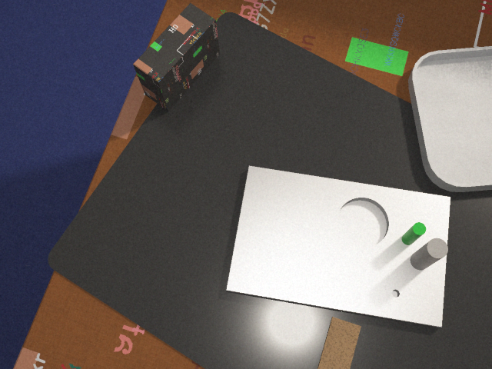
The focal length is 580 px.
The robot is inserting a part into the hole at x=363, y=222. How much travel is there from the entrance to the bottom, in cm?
About 1.0 cm

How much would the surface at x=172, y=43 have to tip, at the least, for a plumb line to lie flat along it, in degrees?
About 90 degrees

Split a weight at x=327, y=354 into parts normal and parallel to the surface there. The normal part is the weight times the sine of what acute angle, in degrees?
About 90 degrees

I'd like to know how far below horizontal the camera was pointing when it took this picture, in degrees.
About 72 degrees

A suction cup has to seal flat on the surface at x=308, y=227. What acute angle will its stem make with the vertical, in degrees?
About 0 degrees

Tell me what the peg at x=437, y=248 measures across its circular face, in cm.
About 1.9 cm

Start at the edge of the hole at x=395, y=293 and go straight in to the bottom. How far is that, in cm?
About 0.9 cm

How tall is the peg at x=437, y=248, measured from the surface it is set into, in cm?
About 6.0 cm

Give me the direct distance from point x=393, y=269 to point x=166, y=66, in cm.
About 30.3 cm

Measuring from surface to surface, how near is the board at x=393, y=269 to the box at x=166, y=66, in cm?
About 11.2 cm

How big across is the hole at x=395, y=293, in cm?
About 0.8 cm

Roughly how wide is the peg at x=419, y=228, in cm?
About 1.2 cm

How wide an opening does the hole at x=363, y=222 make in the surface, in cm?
About 5.2 cm

